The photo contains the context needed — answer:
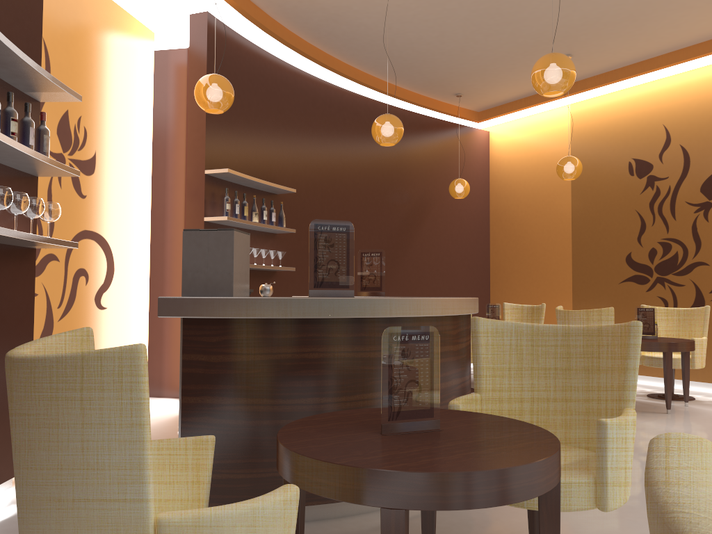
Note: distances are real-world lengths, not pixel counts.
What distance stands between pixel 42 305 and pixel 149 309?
1.94 metres

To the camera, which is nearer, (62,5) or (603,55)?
(62,5)

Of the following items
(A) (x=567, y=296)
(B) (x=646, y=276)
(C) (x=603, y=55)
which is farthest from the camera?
(A) (x=567, y=296)

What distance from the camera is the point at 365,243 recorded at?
827cm

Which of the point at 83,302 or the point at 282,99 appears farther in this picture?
the point at 282,99

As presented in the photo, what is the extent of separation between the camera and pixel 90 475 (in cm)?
120

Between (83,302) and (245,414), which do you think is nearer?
(245,414)

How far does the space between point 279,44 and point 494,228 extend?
15.6 feet

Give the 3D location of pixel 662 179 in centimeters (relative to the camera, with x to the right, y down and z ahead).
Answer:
(386, -110, 776)

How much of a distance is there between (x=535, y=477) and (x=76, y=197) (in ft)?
15.2

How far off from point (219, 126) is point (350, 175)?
7.97ft

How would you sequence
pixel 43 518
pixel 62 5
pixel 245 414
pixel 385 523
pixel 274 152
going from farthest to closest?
pixel 274 152
pixel 62 5
pixel 245 414
pixel 385 523
pixel 43 518

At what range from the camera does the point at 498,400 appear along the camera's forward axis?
2784 millimetres

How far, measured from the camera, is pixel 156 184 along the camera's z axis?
22.1 feet

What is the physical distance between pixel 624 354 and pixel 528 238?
7.15 metres

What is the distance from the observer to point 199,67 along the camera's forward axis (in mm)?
5864

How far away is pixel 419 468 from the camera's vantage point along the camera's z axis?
5.09 feet

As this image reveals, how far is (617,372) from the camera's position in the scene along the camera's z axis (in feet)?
8.24

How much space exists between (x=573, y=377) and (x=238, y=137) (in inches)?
180

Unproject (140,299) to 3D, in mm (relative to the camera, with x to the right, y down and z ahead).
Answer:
(-2126, 318, 6072)

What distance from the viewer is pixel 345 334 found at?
3.10m

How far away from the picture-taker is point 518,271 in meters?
9.53

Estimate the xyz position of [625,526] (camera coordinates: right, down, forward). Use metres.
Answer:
(1.31, 1.26, 2.99)
